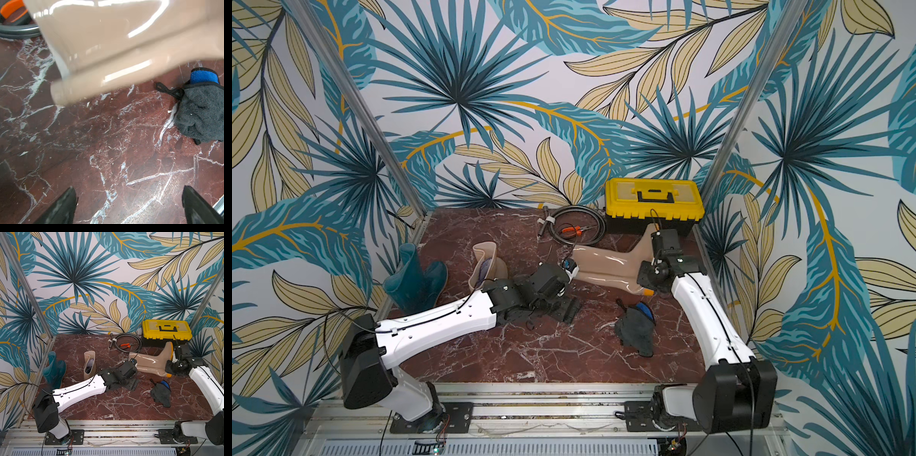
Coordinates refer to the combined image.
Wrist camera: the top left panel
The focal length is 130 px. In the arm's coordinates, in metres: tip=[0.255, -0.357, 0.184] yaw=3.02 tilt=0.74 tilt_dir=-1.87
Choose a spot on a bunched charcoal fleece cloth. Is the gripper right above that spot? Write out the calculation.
Bunched charcoal fleece cloth: pixel (204, 113)
Where the gripper would land: (114, 168)
Offset right in the image ≈ 0.154 m
Offset up in the image ≈ 0.089 m
Image right, in the arm's axes = (cos(yaw), sin(yaw)) = (cos(3.02), sin(3.02)) = (-0.993, 0.121)
Image up, in the arm's axes = (-sin(yaw), cos(yaw)) = (-0.121, -0.993)
Move = offset right × image right + offset up × image up = 0.154 × (-0.993, 0.121) + 0.089 × (-0.121, -0.993) = (-0.164, -0.070) m
Target = tip + move = (0.255, -0.357) + (-0.164, -0.070) = (0.091, -0.427) m
Length of the move = √((-0.164)² + (-0.070)²) = 0.178 m
Lined up (within 0.02 m)? 0.178 ≥ 0.02, so no
